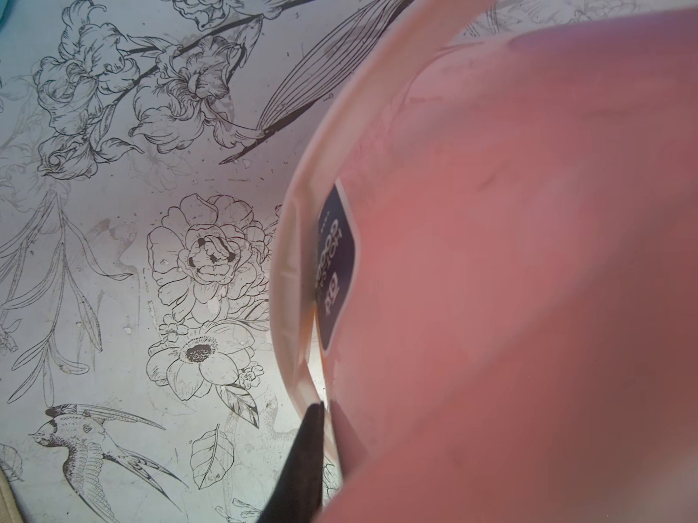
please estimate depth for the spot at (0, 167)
24.6 cm
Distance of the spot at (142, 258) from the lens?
25.4 cm
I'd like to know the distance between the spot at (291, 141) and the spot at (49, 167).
21.1 cm
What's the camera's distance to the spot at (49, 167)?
24.7 cm
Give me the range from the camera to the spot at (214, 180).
25.0 cm
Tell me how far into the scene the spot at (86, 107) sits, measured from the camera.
24.5 cm
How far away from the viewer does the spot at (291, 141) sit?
24.9 cm
